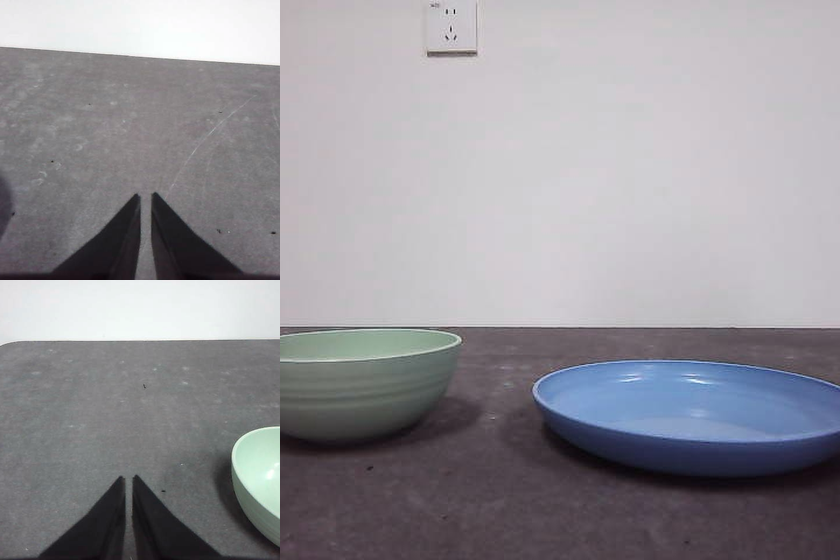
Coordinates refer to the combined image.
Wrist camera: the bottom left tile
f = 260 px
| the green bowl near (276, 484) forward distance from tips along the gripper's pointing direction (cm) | 12.4 |
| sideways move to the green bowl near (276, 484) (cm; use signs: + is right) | 14.8 |
